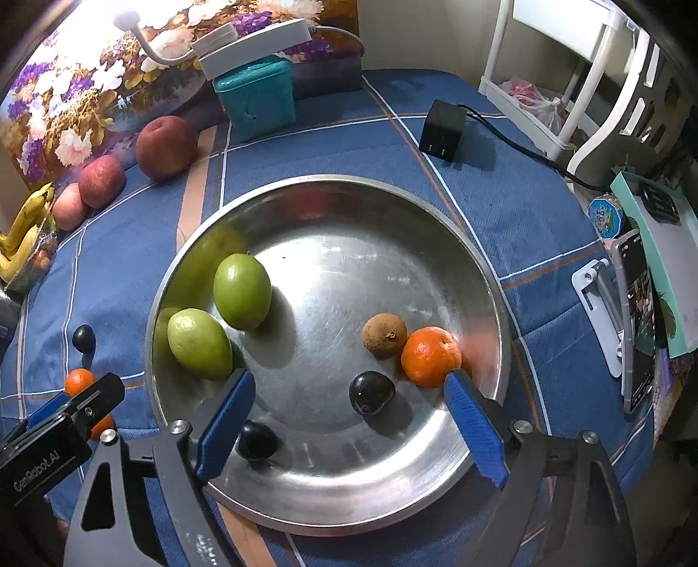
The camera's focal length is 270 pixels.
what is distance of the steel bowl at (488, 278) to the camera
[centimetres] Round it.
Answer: 15 centimetres.
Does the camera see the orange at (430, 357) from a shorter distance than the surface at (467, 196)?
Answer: Yes.
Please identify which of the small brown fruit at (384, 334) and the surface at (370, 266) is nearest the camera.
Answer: The small brown fruit at (384, 334).
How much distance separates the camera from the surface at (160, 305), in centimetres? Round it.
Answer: 15 centimetres.
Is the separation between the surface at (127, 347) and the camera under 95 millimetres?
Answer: No.
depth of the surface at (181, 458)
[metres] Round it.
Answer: 0.05 metres.
